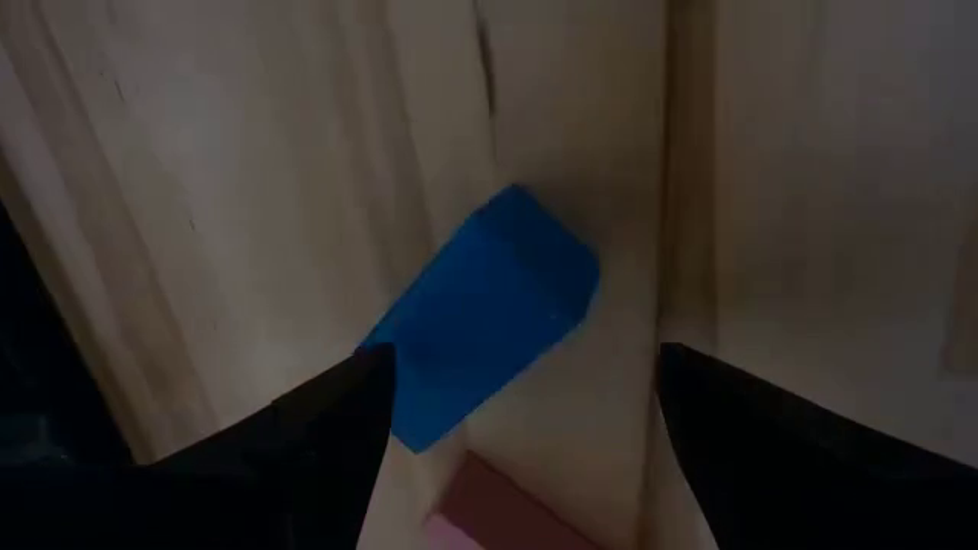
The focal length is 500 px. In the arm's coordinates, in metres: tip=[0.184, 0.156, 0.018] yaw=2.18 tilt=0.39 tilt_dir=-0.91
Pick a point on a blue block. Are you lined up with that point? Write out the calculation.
Blue block: pixel (482, 312)
Where the gripper would land: (538, 365)
Gap right in the image ≈ -0.009 m
Gap up in the image ≈ 0.017 m
Image right, in the arm's axes = (cos(yaw), sin(yaw)) = (cos(2.18), sin(2.18)) = (-0.572, 0.820)
Image up, in the arm's axes = (-sin(yaw), cos(yaw)) = (-0.820, -0.572)
Move = gap right × image right + gap up × image up = -0.009 × (-0.572, 0.820) + 0.017 × (-0.820, -0.572) = (-0.009, -0.017) m
Goal = tip + move = (0.184, 0.156) + (-0.009, -0.017) = (0.175, 0.139) m
Distance to move = √((-0.009)² + (-0.017)²) = 0.019 m
Lined up (within 0.02 m)? 0.019 < 0.02, so yes
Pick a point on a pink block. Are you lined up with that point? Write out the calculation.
Pink block: pixel (489, 512)
Where the gripper would land: (538, 365)
Gap right in the image ≈ -0.017 m
Gap up in the image ≈ -0.059 m
Image right, in the arm's axes = (cos(yaw), sin(yaw)) = (cos(2.18), sin(2.18)) = (-0.572, 0.820)
Image up, in the arm's axes = (-sin(yaw), cos(yaw)) = (-0.820, -0.572)
Move = gap right × image right + gap up × image up = -0.017 × (-0.572, 0.820) + (-0.059) × (-0.820, -0.572) = (0.058, 0.020) m
Goal = tip + move = (0.184, 0.156) + (0.058, 0.020) = (0.242, 0.176) m
Distance to move = √(0.058² + 0.020²) = 0.061 m
Lined up (within 0.02 m)? 0.061 ≥ 0.02, so no
